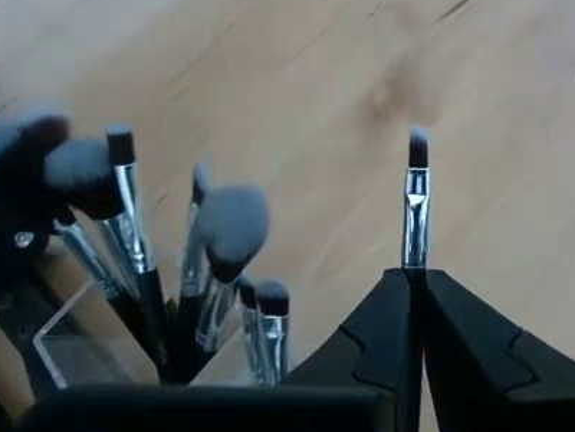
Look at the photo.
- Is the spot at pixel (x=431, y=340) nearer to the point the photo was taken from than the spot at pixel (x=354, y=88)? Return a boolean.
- True
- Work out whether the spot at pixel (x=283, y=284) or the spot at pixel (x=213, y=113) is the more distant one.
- The spot at pixel (x=213, y=113), I'd say.
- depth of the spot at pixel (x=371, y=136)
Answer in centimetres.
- Somewhere near 25.9 cm.
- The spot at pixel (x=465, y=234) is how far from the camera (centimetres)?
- 23.3 cm.
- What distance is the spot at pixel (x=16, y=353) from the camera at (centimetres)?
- Its depth is about 26.0 cm.
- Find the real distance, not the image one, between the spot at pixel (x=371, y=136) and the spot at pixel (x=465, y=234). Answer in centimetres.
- Somewhere around 7.5 cm.
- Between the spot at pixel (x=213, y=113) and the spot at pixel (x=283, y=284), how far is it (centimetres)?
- Just about 11.1 cm.
